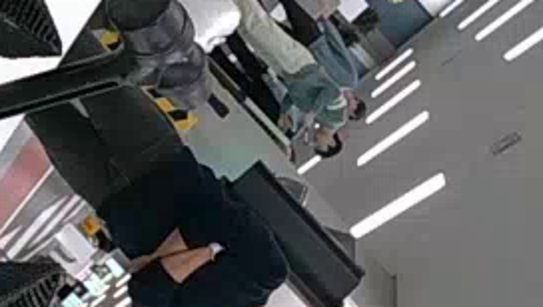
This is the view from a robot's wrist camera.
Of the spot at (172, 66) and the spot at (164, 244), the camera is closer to the spot at (172, 66).
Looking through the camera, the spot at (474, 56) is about 7.6 metres away.
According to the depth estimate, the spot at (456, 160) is 4.6 metres from the camera.
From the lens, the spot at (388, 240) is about 4.2 metres away.
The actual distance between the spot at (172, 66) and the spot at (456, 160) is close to 4.8 metres.
